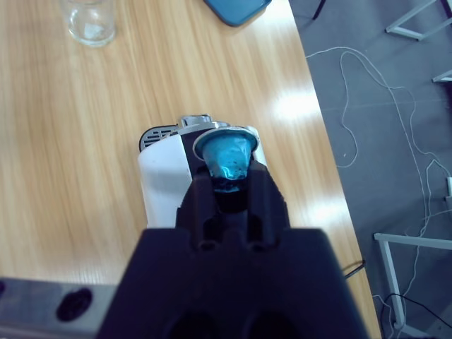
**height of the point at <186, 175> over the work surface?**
21.5cm

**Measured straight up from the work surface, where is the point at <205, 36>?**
0.0cm

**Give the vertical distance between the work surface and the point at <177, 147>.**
21.3cm

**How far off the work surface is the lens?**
34.5cm

